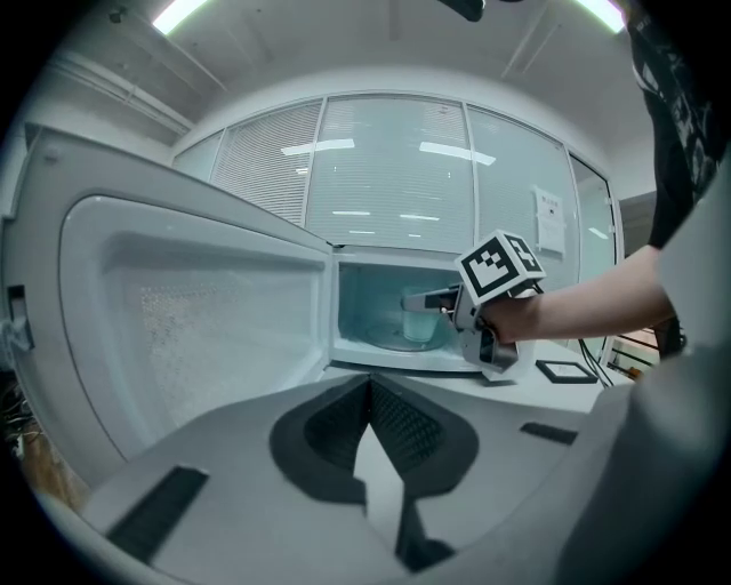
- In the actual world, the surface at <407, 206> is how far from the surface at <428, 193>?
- Roughly 0.162 meters.
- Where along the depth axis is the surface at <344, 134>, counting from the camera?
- Roughly 0.952 meters.
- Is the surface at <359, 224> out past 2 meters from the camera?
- No.
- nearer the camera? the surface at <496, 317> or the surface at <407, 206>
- The surface at <496, 317>.
